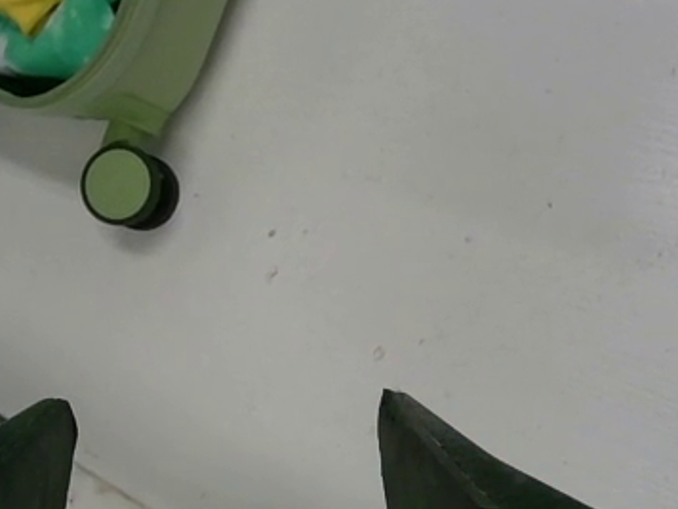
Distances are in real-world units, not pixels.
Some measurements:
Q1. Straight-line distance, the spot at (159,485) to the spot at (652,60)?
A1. about 0.393 m

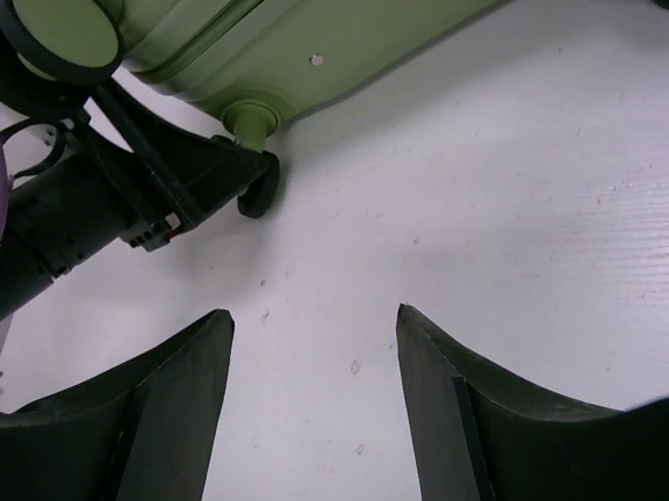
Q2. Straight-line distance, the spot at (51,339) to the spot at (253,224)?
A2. about 0.352 m

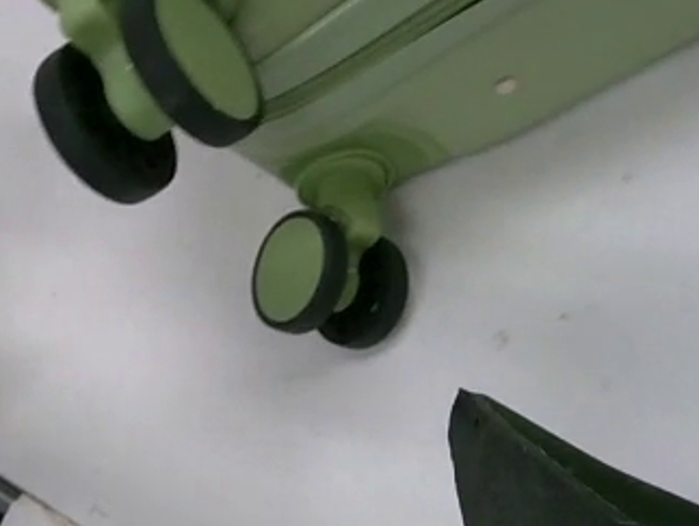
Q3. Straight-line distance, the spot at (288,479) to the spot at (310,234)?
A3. about 0.116 m

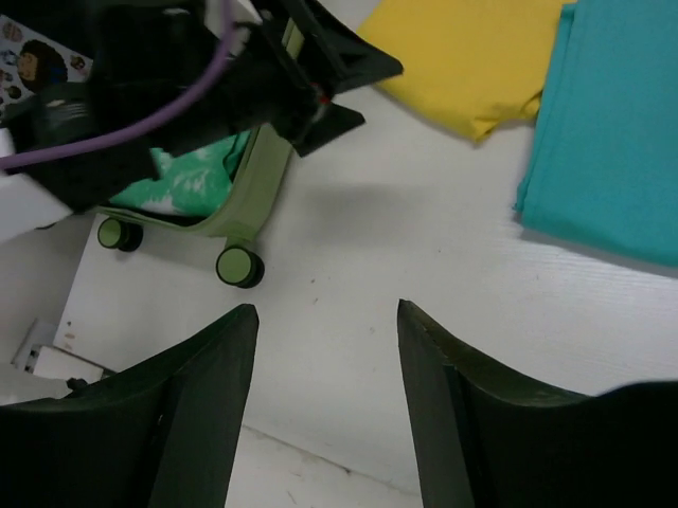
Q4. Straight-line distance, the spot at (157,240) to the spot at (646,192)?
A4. about 0.690 m

